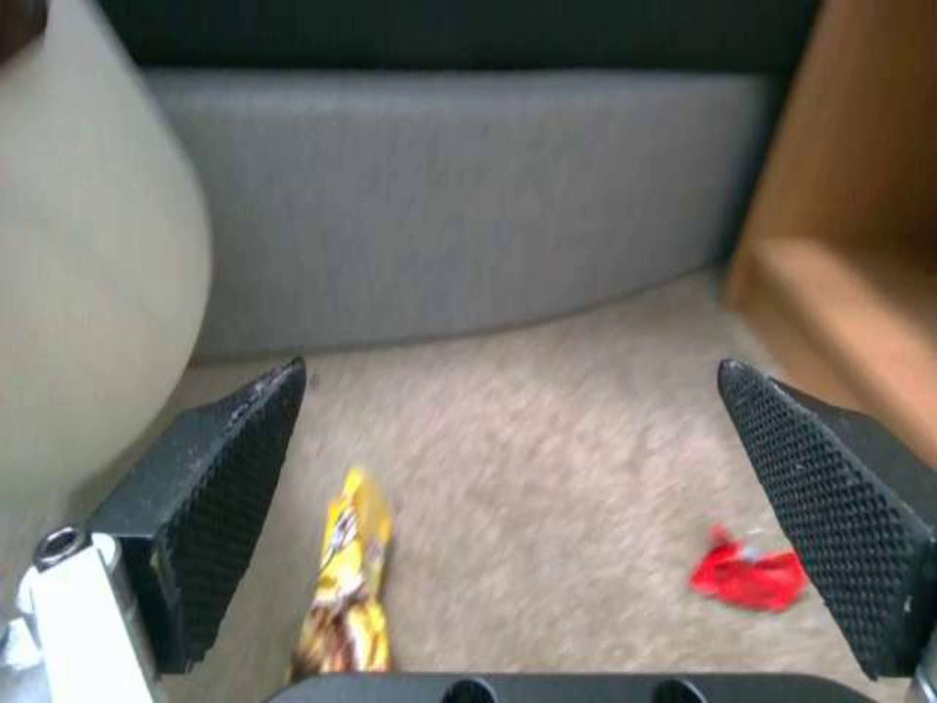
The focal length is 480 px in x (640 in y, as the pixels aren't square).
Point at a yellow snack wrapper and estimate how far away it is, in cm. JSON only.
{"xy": [349, 585], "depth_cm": 29.0}
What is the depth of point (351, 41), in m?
0.341
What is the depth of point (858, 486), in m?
0.080
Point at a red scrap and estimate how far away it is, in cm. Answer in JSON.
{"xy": [749, 575], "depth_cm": 35.7}
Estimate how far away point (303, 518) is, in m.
0.362
